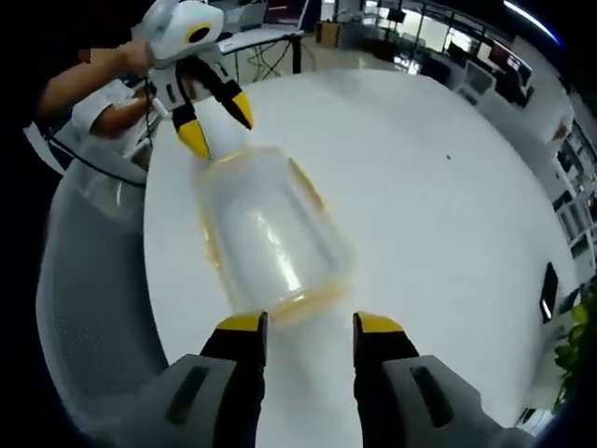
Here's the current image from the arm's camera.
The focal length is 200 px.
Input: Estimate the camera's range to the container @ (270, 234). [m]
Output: 0.239 meters
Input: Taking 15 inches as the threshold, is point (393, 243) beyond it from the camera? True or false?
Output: false
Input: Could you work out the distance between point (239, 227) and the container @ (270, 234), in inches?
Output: 1.7 inches
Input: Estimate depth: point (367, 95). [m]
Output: 0.423 meters
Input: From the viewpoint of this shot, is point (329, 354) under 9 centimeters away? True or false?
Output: false
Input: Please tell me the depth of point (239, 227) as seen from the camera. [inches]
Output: 9.6 inches
